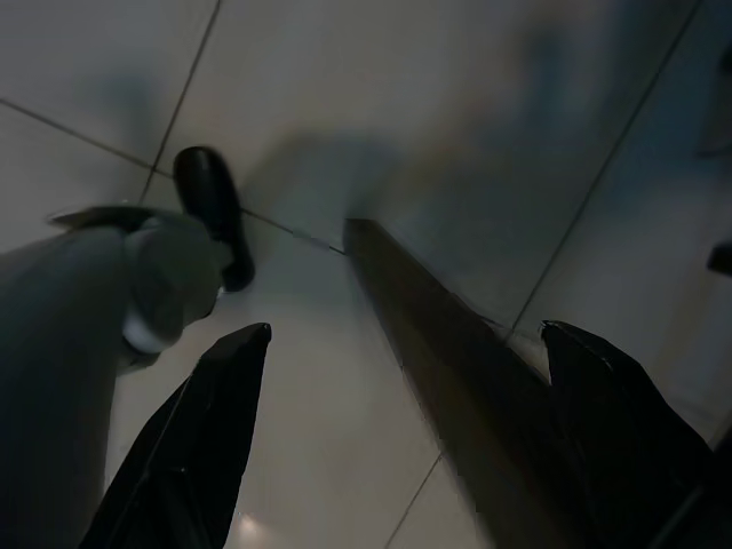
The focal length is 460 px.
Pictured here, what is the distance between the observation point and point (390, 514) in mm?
716

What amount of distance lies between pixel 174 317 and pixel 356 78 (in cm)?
39.5

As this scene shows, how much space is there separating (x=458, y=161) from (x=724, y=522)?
557 mm

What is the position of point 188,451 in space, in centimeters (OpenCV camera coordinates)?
(-2.7, 2.8, 7.1)

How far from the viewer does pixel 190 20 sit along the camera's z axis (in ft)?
1.690

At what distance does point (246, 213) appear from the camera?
22.75 inches

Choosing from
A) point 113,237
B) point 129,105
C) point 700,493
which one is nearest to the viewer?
point 700,493

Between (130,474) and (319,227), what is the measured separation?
1.733 feet

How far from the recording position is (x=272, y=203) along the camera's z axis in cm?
58.3

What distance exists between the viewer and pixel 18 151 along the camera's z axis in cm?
53.4

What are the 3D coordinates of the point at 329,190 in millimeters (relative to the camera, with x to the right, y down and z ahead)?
(-43, -99, 582)

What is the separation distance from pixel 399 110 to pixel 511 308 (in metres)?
0.314

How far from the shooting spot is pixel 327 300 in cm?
61.3

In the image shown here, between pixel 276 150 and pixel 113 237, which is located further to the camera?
pixel 276 150

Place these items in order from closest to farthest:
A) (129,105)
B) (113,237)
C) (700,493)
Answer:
1. (700,493)
2. (113,237)
3. (129,105)

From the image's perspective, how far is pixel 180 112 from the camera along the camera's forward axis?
0.552 m

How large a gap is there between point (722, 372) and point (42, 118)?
3.552 feet

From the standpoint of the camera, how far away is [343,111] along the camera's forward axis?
566 mm

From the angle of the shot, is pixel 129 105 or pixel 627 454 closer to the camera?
pixel 627 454

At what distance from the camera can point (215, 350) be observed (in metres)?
0.096

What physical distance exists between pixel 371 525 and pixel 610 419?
0.737 meters

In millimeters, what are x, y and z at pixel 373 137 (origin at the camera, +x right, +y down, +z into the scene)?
(11, -163, 572)

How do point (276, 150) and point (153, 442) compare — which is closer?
point (153, 442)
